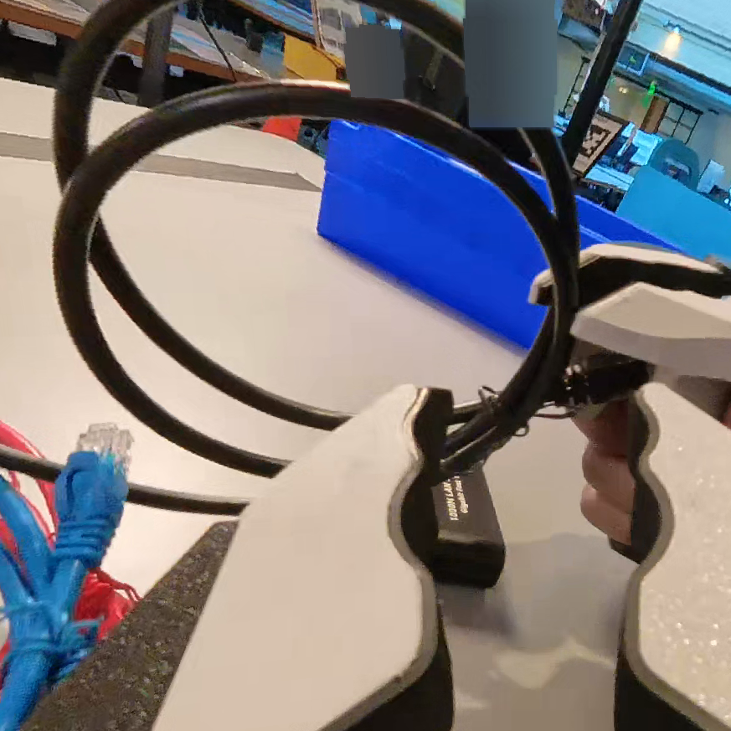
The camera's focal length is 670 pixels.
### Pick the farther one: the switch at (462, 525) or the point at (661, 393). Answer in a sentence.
The switch at (462, 525) sits farther back.

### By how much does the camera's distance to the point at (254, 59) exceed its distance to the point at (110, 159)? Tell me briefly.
249.3 cm behind.

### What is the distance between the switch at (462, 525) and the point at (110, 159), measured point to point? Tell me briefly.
About 17.0 cm.

